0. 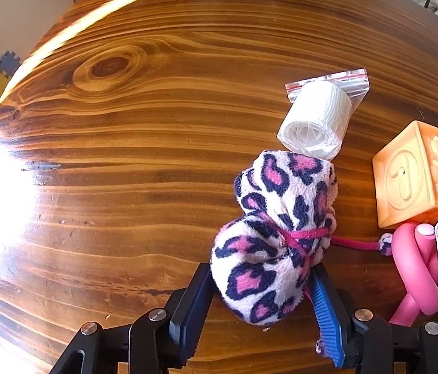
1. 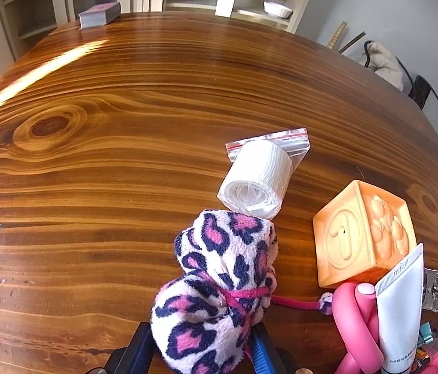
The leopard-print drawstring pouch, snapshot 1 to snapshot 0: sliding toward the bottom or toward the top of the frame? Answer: toward the top
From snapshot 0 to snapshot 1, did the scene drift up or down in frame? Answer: down
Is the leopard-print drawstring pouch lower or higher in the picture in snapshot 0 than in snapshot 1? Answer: higher
